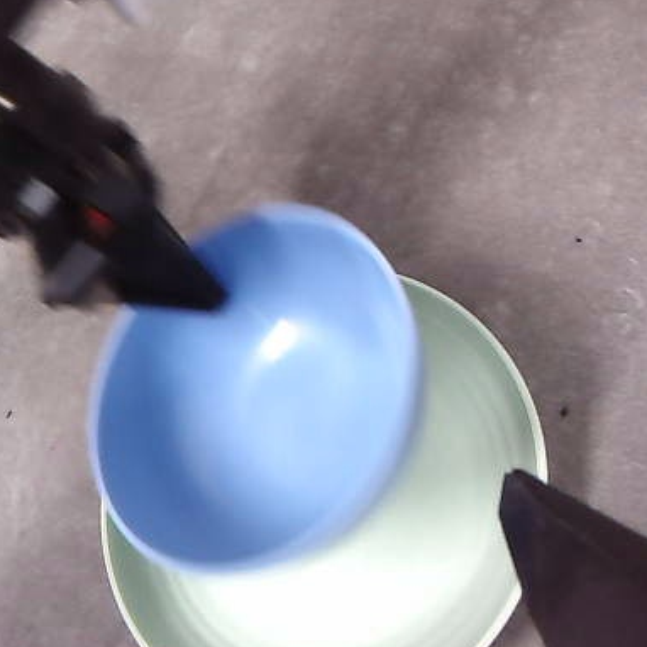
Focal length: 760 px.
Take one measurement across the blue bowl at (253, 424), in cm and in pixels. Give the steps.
Real size ≈ 14.1 cm
Edges: (122, 529), (393, 271)
Size in the image = sqrt((393 - 122)^2 + (529 - 271)^2) = 374 px
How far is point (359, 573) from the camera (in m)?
0.322
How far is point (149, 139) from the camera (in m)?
0.507
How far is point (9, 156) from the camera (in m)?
0.267
